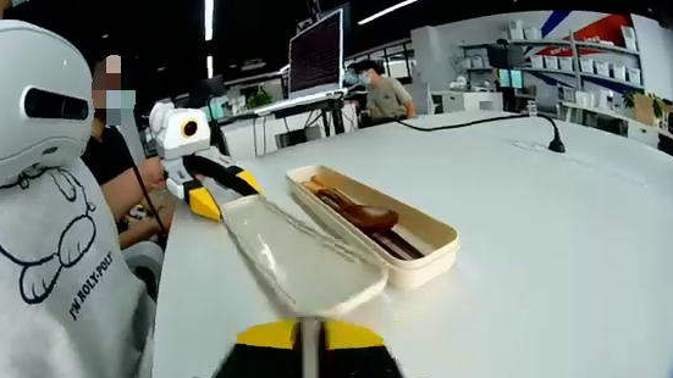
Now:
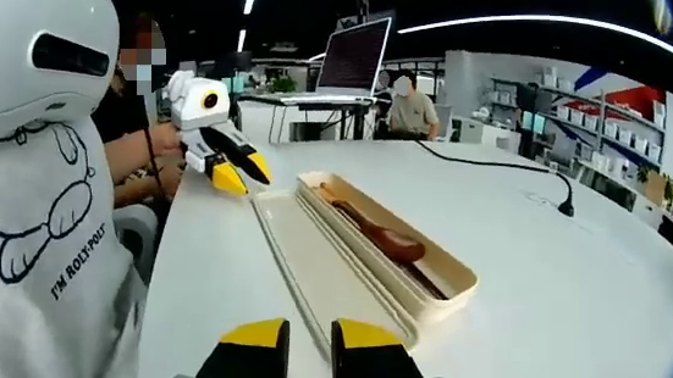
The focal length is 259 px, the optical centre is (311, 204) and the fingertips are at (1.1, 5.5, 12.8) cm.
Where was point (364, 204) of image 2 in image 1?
[349, 187]
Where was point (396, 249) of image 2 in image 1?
[372, 221]
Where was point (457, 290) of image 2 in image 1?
[435, 247]
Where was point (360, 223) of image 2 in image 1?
[340, 205]
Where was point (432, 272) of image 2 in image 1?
[411, 234]
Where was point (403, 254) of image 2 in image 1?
[379, 224]
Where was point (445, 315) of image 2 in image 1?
[432, 274]
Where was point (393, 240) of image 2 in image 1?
[370, 214]
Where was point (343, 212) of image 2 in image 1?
[326, 199]
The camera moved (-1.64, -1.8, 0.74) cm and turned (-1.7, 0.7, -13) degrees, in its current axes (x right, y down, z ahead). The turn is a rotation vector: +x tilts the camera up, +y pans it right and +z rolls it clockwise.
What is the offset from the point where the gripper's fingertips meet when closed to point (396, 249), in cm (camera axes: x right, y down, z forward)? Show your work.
Same point in image 1: (372, 221)
Lens distortion: too large to triangulate
Estimated depth ≈ 19.2 cm
Right of the camera ≈ 6.6 cm
Down from the camera ≈ 3.5 cm
Offset = (right, down, depth) - fingertips = (6.6, 3.5, 19.2) - (1.1, 5.5, 12.8) = (5.5, -2.0, 6.4) cm
Between the fingers? no
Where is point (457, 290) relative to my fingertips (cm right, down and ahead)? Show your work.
Same point in image 1: (435, 247)
Lens distortion: too large to triangulate
Estimated depth ≈ 15.4 cm
Right of the camera ≈ 10.3 cm
Down from the camera ≈ 6.1 cm
Offset = (right, down, depth) - fingertips = (10.3, 6.1, 15.4) - (1.1, 5.5, 12.8) = (9.2, 0.6, 2.6) cm
Between the fingers? no
